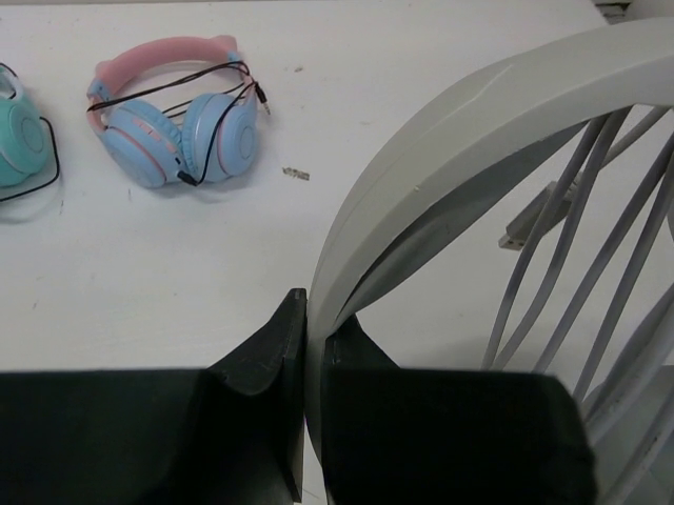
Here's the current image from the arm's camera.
- The spot at pixel <79, 340> and the headband at <474, 126>: distance? Tell me briefly.
- About 15.1 inches, straight-line.
- The spot at pixel <240, 305> and the spot at pixel <51, 261>: distance? Tell me briefly.
- About 7.2 inches, straight-line.
- The spot at pixel <421, 327> and the spot at pixel <590, 235>: distance? Tell me briefly.
- About 9.4 inches, straight-line.
- The spot at pixel <554, 375> and the spot at pixel <368, 113>: distance? Tell me briefly.
- About 14.0 inches, straight-line.
